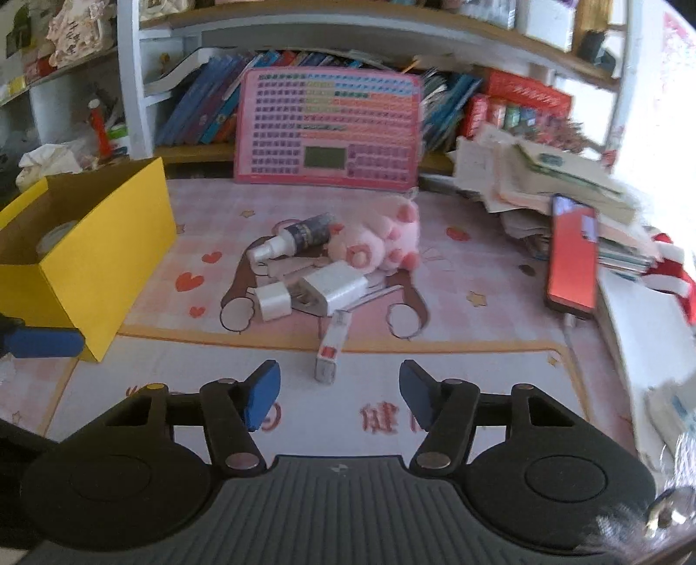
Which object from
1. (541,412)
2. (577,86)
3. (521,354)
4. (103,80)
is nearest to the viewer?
(541,412)

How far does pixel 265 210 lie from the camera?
45.9 centimetres

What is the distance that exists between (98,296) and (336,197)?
1.227ft

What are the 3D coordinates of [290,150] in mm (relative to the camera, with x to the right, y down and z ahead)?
(-80, -236, 512)

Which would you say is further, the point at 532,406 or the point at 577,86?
the point at 577,86

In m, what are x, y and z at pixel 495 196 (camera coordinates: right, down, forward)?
(0.210, -0.125, 0.385)

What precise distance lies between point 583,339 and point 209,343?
40.1 cm

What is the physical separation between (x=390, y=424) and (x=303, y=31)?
77.9 centimetres

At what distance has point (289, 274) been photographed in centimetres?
33.2

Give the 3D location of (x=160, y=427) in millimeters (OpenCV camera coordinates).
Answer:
(-42, 33, 64)

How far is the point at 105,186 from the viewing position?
13.07 inches

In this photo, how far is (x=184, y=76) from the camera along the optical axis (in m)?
0.459

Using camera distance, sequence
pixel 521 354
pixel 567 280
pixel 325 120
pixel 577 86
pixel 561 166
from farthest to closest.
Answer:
pixel 577 86 > pixel 325 120 > pixel 561 166 > pixel 567 280 > pixel 521 354

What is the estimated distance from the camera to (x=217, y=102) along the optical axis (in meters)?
0.533

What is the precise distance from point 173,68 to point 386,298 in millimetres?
563

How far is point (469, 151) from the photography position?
0.487 m

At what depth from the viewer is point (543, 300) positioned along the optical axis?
0.342 metres

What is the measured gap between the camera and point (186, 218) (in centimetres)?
43.7

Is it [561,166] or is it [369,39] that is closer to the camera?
[561,166]

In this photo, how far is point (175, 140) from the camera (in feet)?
1.906

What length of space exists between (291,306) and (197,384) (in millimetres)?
120

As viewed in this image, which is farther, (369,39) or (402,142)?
(369,39)

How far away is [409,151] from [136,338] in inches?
19.26
